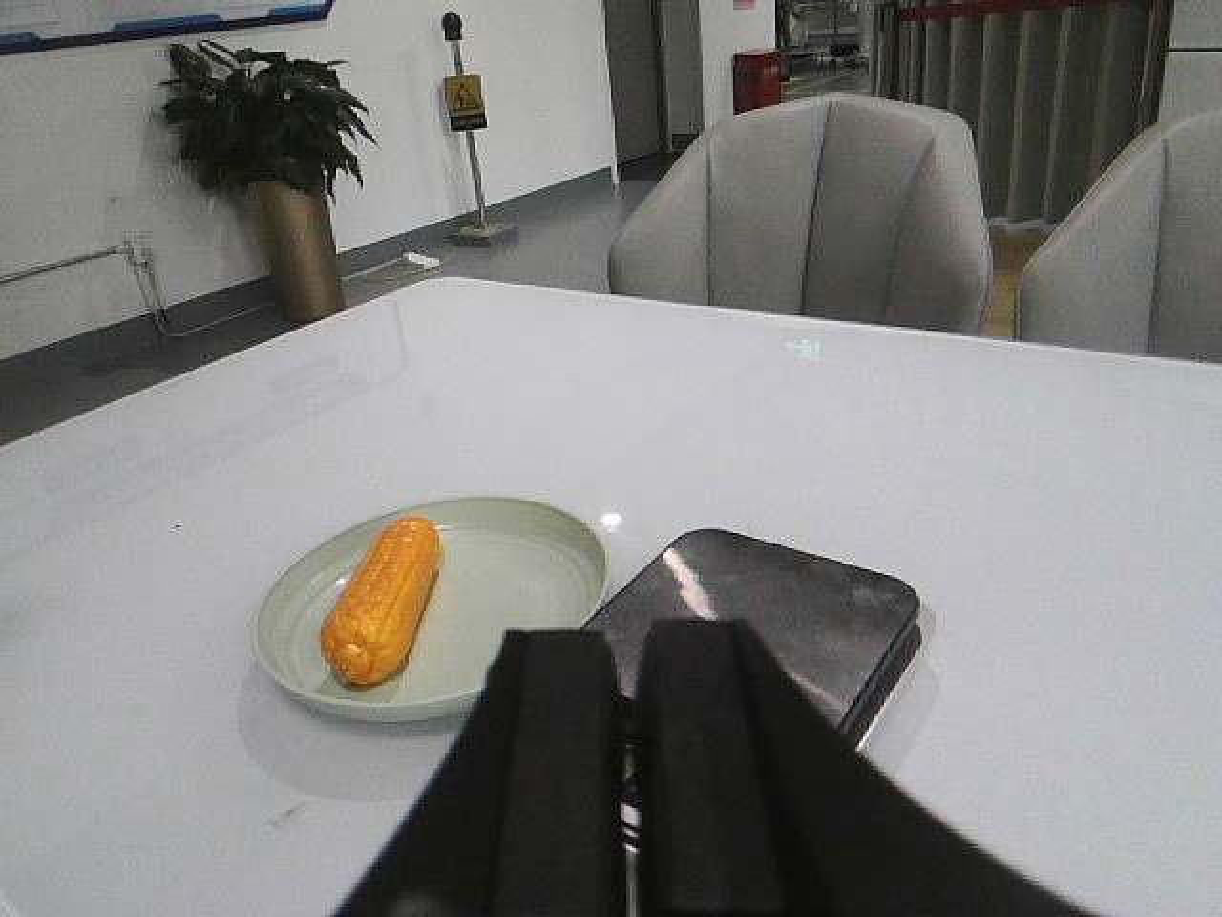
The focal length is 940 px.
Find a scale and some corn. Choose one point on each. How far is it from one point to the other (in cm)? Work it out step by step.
Scale: pixel (783, 608), depth ≈ 46.3 cm
Corn: pixel (384, 598), depth ≈ 49.3 cm
Difference in the image plane ≈ 20.3 cm
Depth difference = 49.3 - 46.3 = 3.0 cm
Total distance = √(difference in the image plane² + depth difference²) = √(20.3² + 3.0²) = 20.5 cm
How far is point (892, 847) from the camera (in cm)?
7.4
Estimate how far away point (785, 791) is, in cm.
8.2
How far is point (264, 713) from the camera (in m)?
0.490
